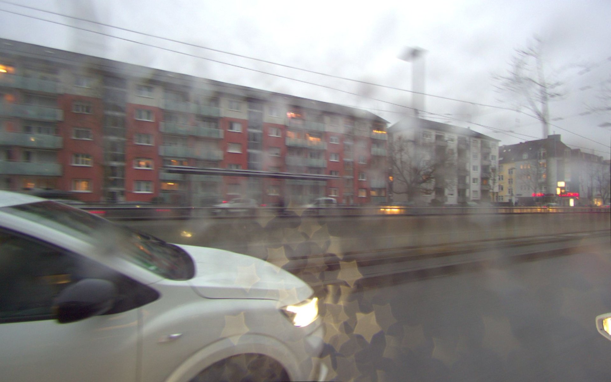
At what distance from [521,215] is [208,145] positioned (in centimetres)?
3706

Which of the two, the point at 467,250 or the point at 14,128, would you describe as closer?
the point at 467,250

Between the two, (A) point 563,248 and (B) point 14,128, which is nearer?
(A) point 563,248

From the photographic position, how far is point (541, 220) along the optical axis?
9.95 meters

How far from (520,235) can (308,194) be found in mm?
12205

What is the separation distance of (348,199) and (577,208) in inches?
1557

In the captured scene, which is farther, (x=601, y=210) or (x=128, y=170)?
(x=128, y=170)

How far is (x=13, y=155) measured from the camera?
29.8m

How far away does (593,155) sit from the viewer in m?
39.8

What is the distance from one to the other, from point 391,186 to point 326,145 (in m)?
22.1

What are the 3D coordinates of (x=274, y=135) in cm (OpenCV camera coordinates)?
(-464, -772, 4363)

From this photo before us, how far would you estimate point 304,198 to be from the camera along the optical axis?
1967cm

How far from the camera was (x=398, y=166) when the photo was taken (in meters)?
62.6

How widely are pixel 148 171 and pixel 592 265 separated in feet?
124

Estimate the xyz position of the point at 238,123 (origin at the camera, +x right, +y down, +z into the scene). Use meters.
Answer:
(-9.15, -8.78, 41.39)

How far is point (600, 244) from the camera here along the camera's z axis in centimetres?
989

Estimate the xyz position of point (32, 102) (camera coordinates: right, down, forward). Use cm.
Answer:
(-2757, -876, 3140)

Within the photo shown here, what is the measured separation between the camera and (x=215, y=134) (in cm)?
3927

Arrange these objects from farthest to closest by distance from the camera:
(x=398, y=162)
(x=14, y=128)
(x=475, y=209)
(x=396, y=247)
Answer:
(x=398, y=162) > (x=14, y=128) > (x=475, y=209) > (x=396, y=247)

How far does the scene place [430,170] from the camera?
5138 centimetres

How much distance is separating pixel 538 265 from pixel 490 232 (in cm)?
206

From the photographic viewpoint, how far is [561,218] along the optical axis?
10.7 m

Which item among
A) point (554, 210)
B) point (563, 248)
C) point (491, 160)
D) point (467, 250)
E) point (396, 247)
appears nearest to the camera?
point (396, 247)
